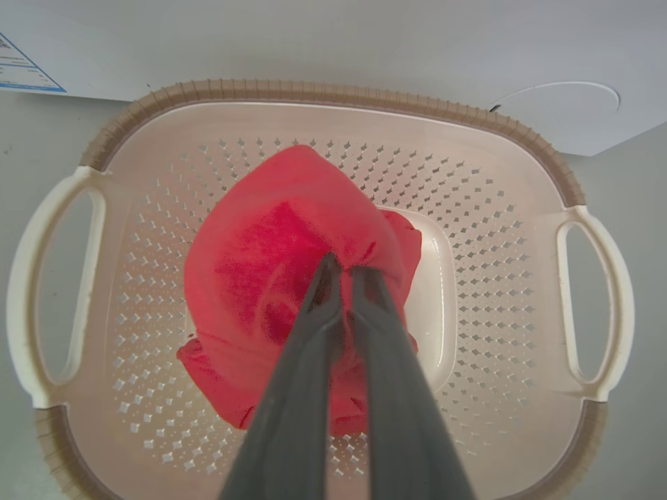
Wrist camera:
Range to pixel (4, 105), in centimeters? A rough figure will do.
36 cm, roughly.

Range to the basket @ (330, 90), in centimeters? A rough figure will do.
22 cm, roughly.

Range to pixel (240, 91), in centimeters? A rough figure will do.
21 cm, roughly.

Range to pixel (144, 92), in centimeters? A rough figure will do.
31 cm, roughly.

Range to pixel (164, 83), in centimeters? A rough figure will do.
30 cm, roughly.

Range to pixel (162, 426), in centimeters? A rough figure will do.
22 cm, roughly.

